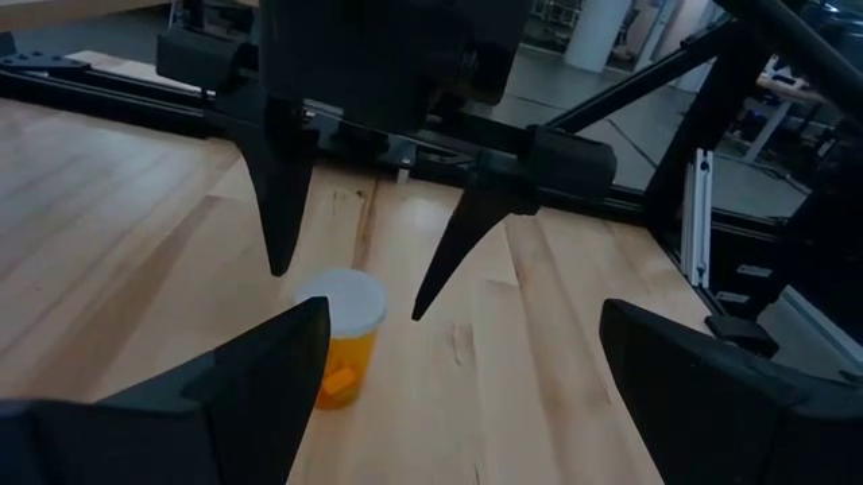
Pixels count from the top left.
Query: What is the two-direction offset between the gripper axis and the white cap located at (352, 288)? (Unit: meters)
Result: Left 0.052 meters; down 0.041 meters
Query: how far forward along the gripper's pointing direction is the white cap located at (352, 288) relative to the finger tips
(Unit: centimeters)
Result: About 10.5 centimeters
